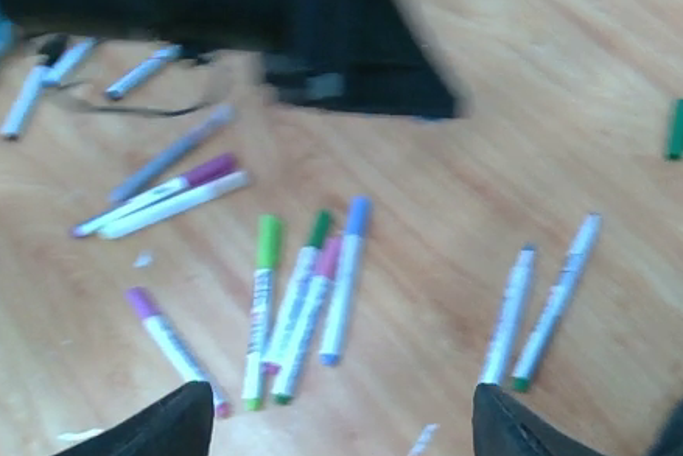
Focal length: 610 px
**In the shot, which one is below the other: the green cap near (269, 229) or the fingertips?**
the fingertips

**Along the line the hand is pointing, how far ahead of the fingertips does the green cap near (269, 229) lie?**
around 25.5 cm

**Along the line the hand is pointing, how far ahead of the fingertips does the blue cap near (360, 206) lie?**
around 26.3 cm

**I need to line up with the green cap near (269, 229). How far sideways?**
left: 6.5 cm

